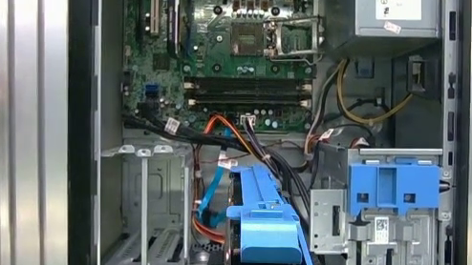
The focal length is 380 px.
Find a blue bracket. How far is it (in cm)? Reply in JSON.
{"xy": [406, 185], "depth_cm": 33.9}
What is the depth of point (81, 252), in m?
0.332
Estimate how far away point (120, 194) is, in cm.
49.2
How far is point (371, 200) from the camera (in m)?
0.339
